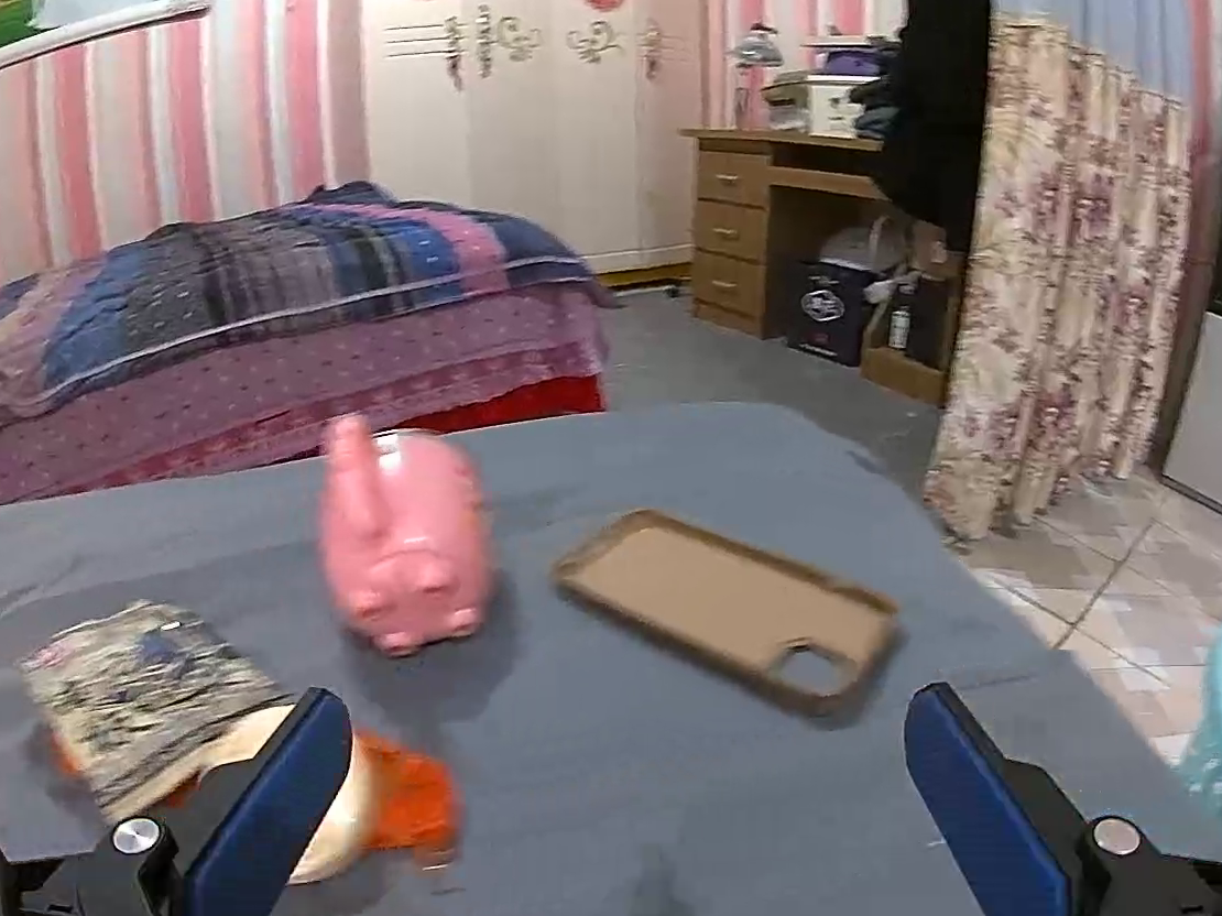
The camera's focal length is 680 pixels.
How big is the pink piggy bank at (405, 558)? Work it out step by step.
Actual size ~ 9.5 cm
Opposite edges: (405, 431), (405, 653)
Size in pixels = 653 - 431 = 222 px
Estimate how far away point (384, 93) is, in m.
2.03
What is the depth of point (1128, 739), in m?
0.22
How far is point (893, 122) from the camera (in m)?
1.52
